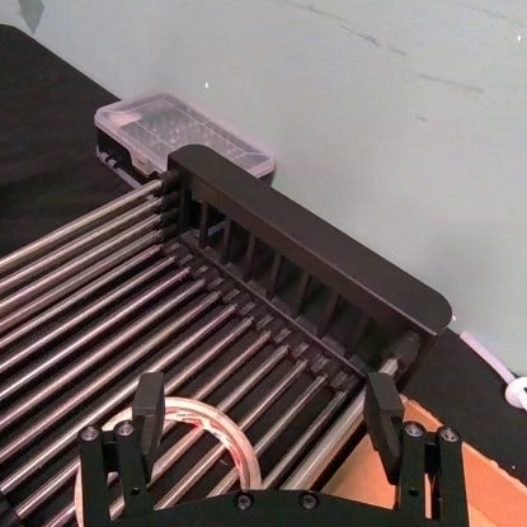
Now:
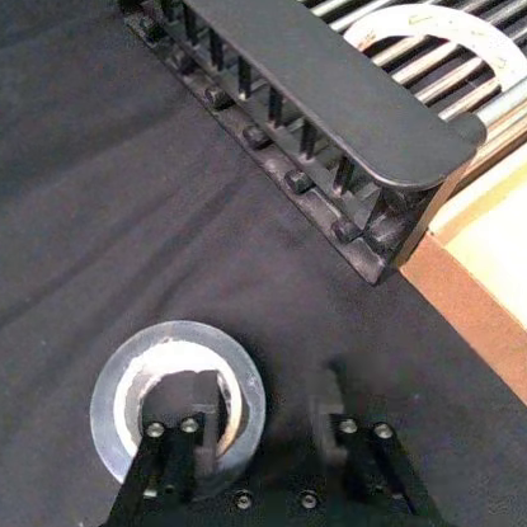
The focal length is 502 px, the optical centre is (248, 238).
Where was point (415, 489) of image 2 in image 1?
on the gripper
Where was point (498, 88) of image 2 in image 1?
[239, 480]
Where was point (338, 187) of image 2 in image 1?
out of view
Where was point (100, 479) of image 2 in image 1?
out of view
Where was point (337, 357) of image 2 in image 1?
out of view
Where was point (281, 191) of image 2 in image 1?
out of view
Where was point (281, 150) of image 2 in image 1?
out of view
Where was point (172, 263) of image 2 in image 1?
out of view
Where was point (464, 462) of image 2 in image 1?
out of view
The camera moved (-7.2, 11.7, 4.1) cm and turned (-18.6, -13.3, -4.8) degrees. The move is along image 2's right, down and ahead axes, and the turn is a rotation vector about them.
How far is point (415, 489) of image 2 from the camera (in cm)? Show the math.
Match in image 1: it moves with the camera, so can't triangulate
Estimated depth ≈ 14.1 cm
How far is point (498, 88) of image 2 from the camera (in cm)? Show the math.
Match in image 1: (239, 480)
Lens distortion: small
Without the rotation = (239, 480) rotated by (18.6, 13.3, 4.8) degrees = (341, 306)
Parallax in y = 306 − 88 = 218 px
Pixels from centre = 306 − 238 = 68 px
Depth = (focal length × move down − pixels from centre × move ahead) / parallax = (502 × 11.7 − 68 × 4.1) / 218 = (5873.4 − 278.8) / 218 = 5594.6 / 218 = 25.7 cm
